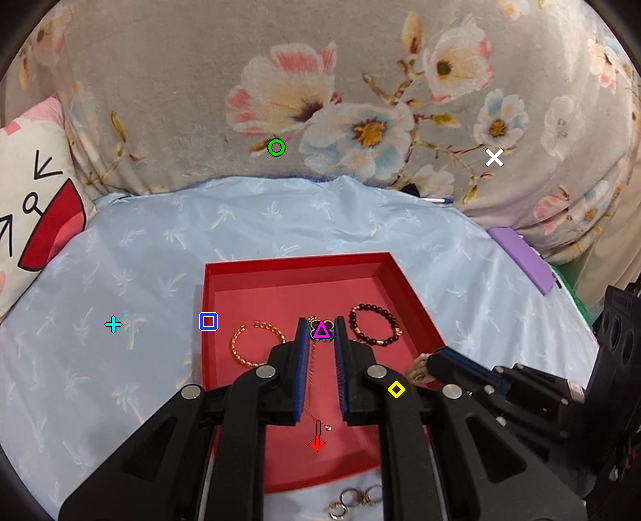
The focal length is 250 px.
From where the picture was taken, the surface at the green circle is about 41.9 cm away.
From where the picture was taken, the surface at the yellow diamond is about 6.7 cm away.
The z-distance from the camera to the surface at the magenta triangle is 12.7 cm.
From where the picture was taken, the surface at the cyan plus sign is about 21.9 cm away.
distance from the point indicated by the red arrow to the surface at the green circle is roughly 45.9 cm
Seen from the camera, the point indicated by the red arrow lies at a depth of 18.1 cm.
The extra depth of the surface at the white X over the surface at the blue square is 22.0 cm.
